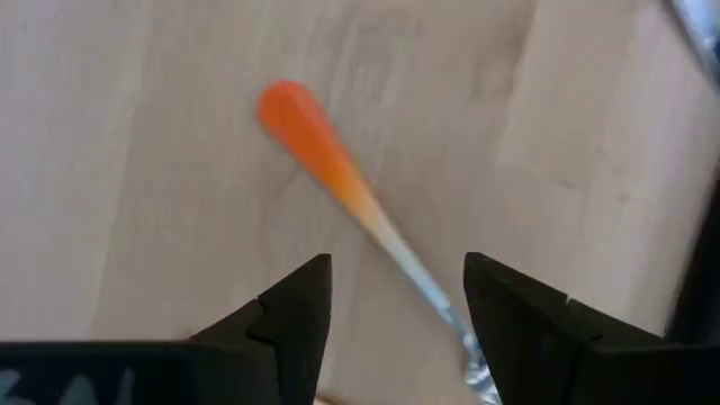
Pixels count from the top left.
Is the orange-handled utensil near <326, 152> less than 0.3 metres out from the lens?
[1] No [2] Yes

2

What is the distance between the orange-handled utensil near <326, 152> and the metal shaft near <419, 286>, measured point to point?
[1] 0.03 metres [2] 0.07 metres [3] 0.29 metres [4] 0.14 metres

2

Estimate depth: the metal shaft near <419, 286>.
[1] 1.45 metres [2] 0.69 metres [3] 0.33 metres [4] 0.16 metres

4

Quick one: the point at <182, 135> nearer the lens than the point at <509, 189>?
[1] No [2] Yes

2

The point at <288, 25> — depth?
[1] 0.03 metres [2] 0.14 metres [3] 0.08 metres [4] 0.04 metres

2

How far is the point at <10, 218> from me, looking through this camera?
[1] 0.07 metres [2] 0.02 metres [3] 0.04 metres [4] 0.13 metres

4

